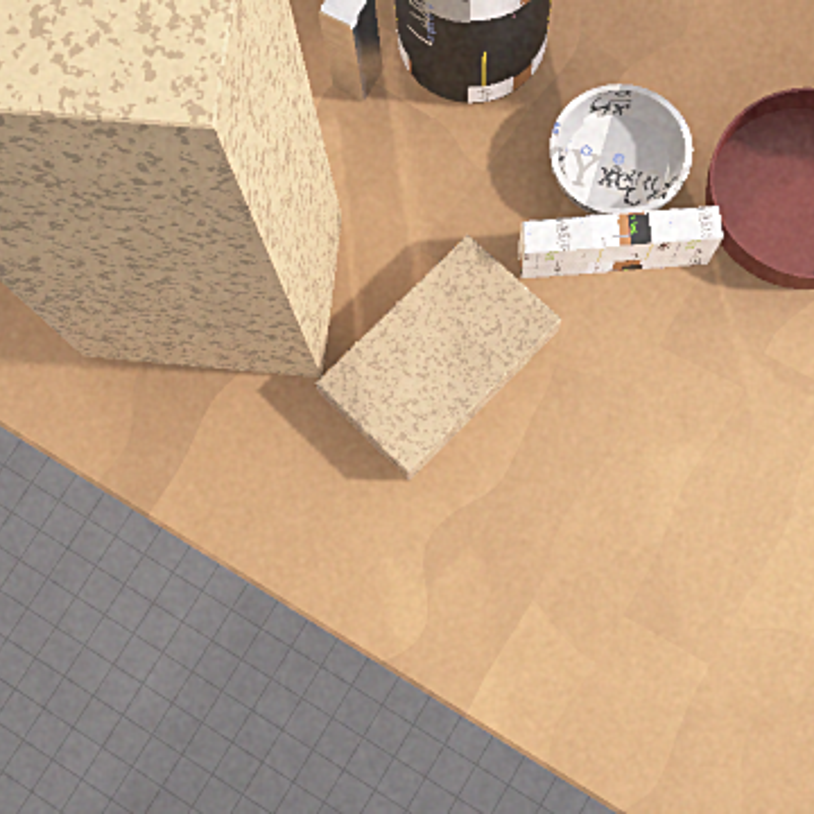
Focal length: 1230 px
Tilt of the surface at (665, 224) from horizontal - 0 degrees
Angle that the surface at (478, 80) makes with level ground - 90 degrees
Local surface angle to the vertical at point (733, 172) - 90 degrees
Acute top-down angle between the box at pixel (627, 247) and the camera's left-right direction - 4 degrees
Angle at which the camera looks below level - 76 degrees
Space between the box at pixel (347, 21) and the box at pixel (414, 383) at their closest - 8 cm
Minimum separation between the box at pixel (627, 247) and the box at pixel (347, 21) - 10 cm
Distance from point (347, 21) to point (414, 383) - 15 cm
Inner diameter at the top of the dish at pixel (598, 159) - 5 cm
